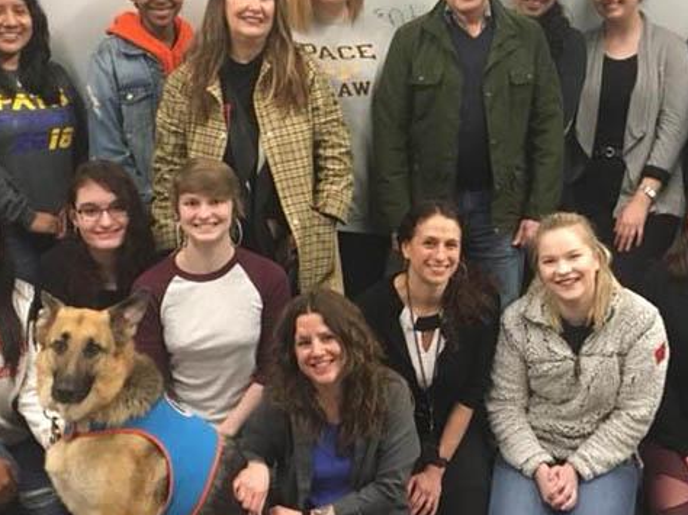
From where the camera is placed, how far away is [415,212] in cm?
271

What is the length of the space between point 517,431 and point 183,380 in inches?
38.7

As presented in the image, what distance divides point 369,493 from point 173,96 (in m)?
1.31

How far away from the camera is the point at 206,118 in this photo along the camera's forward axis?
2834 millimetres

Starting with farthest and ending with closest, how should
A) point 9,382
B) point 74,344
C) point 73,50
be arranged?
point 73,50 > point 9,382 > point 74,344

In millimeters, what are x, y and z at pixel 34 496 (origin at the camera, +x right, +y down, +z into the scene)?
(-856, 662, 2687)

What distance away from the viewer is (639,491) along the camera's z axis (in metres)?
3.05

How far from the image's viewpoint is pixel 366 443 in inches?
95.8

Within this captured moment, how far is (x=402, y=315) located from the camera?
278 centimetres

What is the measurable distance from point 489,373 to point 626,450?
45 cm

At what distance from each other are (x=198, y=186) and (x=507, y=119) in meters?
1.00

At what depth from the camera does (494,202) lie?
9.93 feet

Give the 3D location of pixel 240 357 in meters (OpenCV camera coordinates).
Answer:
(-0.29, 0.28, 2.69)

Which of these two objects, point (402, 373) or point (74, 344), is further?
point (402, 373)

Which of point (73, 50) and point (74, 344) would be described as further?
point (73, 50)

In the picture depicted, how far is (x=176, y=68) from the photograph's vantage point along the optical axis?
297cm

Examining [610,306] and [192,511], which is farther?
[610,306]

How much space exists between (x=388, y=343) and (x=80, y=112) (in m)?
1.30

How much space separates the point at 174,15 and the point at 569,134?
1387 mm

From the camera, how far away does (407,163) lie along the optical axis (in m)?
3.03

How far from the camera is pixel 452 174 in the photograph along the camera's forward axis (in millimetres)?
3010

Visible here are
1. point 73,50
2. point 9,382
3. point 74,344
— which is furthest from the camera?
point 73,50

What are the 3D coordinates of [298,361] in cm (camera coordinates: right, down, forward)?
(-11, 26, 240)
